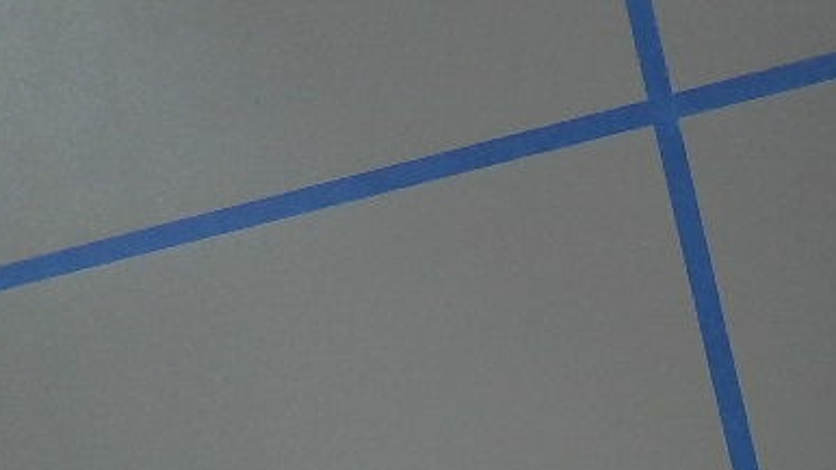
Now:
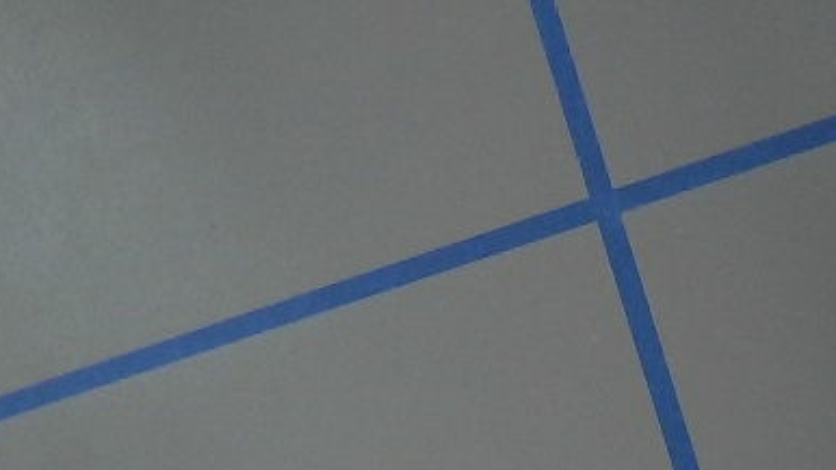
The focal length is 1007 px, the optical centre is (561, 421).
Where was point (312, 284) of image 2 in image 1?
[355, 169]
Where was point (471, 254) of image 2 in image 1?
[520, 150]
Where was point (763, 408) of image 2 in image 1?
[806, 328]
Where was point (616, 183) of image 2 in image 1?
[676, 87]
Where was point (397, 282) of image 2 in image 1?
[443, 173]
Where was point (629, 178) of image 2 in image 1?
[689, 84]
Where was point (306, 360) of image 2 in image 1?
[343, 246]
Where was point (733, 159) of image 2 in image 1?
[795, 72]
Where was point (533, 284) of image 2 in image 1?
[582, 185]
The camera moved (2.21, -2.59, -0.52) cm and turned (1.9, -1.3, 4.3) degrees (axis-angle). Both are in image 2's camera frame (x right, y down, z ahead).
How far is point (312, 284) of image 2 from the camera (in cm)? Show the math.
In image 1: (355, 169)
Lens distortion: small
Corrected for the turn = (355, 169) rotated by (-1.9, 1.3, -4.3) degrees = (363, 220)
Shift in y = 220 − 284 = -64 px
Pixels from centre = 220 − 421 = -201 px
Depth = (focal length × move down − pixels from centre × move ahead) / shift = (1007 × (-2.59) − (-201) × (-0.52)) / (-64) = (-2608.13 − 104.52) / (-64) = -2712.65 / (-64) = 42.4 cm
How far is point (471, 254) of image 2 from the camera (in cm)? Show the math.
In image 1: (520, 150)
Lens distortion: small
Corrected for the turn = (520, 150) rotated by (-1.9, 1.3, -4.3) degrees = (524, 189)
Shift in y = 189 − 254 = -65 px
Pixels from centre = 189 − 421 = -232 px
Depth = (focal length × move down − pixels from centre × move ahead) / shift = (1007 × (-2.59) − (-232) × (-0.52)) / (-65) = (-2608.13 − 120.64) / (-65) = -2728.77 / (-65) = 42.0 cm
